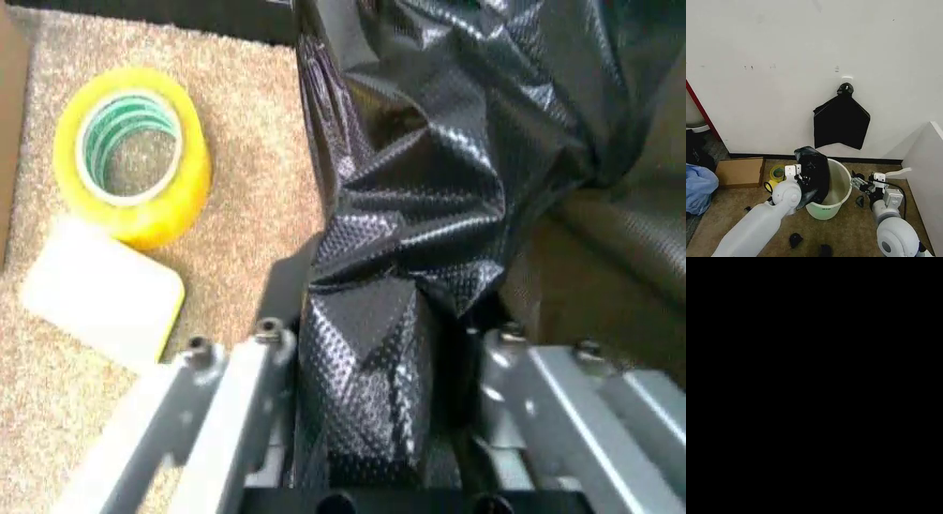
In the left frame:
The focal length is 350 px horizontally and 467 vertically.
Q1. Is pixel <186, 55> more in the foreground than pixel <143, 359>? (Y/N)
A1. N.

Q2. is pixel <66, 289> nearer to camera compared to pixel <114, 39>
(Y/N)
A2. Y.

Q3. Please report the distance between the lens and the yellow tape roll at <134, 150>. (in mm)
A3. That's 343 mm.

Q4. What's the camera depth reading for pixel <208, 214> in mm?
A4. That's 352 mm.

